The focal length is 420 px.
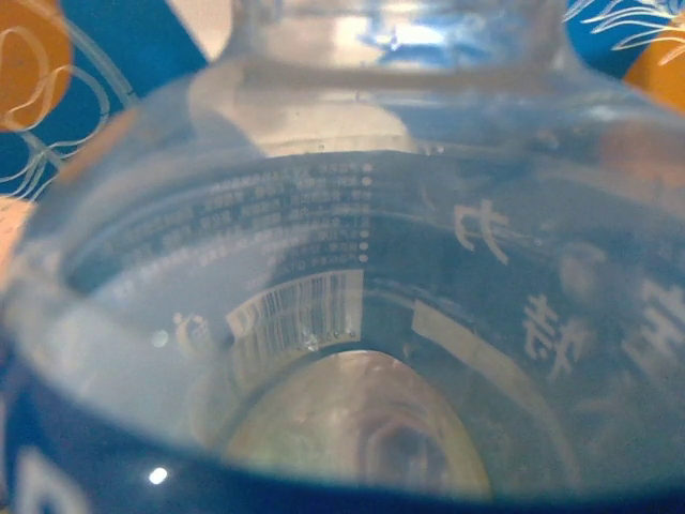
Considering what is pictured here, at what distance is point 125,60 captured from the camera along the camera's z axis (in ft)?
1.034

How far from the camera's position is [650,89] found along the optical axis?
1.101 feet

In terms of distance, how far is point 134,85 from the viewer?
32.8cm

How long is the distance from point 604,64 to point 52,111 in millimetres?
441

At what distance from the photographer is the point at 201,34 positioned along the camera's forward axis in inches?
11.95

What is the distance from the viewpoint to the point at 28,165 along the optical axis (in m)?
0.375

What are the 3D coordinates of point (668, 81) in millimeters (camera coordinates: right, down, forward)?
(261, -139, 332)

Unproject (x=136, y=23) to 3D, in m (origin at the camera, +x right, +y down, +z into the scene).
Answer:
(-0.146, -0.167, 0.298)

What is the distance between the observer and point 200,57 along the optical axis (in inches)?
12.36

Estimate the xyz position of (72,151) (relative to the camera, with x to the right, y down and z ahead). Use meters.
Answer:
(-0.236, -0.093, 0.367)

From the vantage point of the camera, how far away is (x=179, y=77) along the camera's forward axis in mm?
324

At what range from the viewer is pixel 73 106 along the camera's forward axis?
13.34 inches

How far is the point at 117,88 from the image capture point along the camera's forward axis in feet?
1.080
